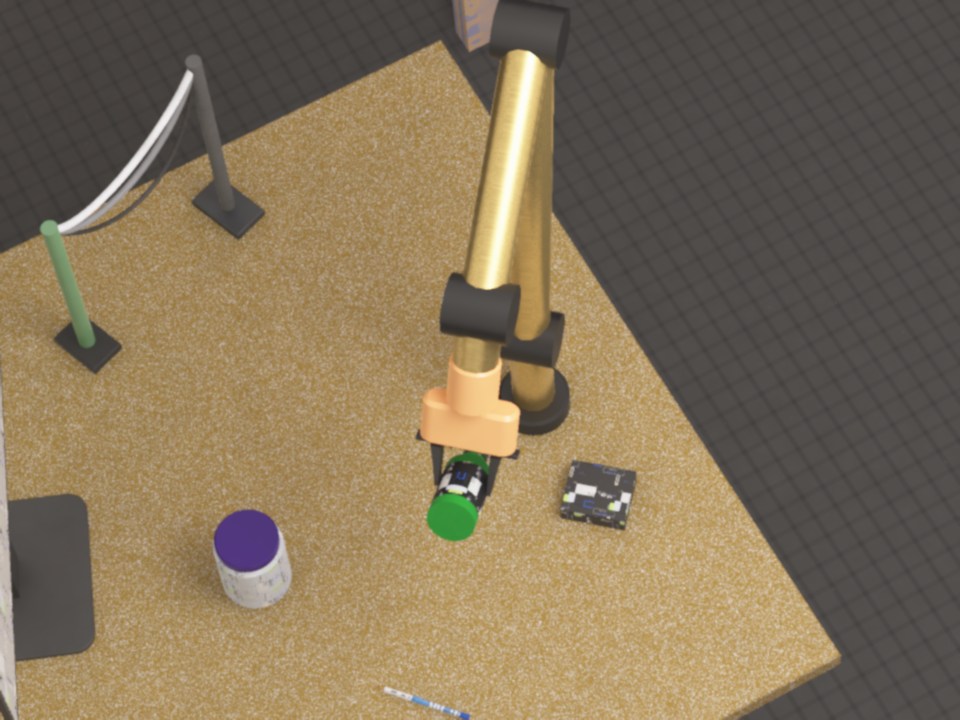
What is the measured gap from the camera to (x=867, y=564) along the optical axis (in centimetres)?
513.0

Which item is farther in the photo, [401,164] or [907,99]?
[907,99]

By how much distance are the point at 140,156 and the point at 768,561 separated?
3.050 feet

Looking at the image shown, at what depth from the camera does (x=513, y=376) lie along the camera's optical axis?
420.5 cm

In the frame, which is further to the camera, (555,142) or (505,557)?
(555,142)

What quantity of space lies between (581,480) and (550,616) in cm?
18.0

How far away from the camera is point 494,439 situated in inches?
149.68

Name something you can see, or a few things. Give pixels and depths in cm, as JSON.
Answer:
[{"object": "bottle", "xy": [459, 496], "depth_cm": 381.9}, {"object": "box", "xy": [598, 494], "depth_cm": 421.1}]

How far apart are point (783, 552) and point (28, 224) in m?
1.35

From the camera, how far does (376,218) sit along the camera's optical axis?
175.08 inches

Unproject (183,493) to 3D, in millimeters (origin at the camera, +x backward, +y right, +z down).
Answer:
(-4274, -377, 170)

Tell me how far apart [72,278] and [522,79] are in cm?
79.2

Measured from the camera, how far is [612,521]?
13.779 feet

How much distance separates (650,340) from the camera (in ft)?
17.49

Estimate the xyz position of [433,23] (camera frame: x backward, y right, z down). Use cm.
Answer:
(-563.2, -7.8, -56.4)

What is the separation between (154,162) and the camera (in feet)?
18.16

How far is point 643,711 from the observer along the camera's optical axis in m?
4.10

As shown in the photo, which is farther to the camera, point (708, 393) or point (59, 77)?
point (59, 77)
